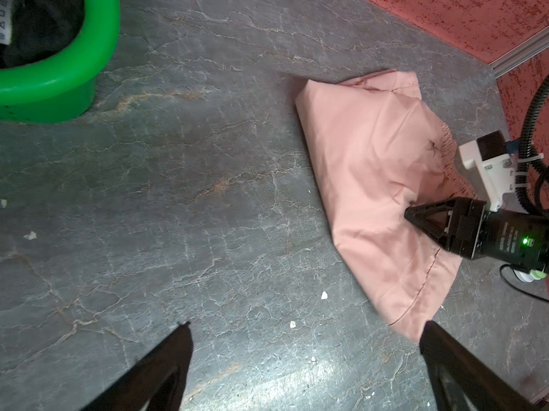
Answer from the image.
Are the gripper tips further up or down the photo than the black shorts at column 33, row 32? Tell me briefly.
The gripper tips are further down in the photo.

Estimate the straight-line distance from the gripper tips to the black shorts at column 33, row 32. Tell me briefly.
The black shorts at column 33, row 32 is 223 mm away.

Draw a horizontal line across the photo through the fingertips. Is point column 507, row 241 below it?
No.

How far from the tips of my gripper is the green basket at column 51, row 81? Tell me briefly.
I'd put it at 181 mm.

